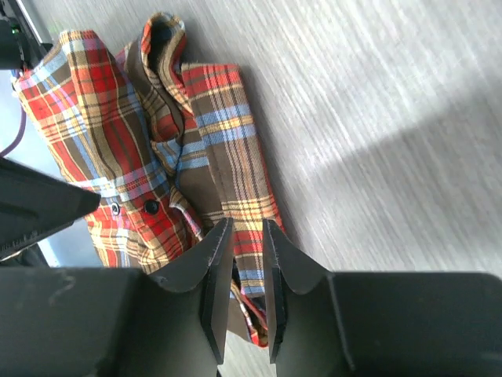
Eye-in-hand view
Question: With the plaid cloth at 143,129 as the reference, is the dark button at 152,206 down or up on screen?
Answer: Down

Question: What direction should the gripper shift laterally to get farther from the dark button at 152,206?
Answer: Right

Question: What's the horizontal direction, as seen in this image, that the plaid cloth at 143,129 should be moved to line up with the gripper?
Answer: Right

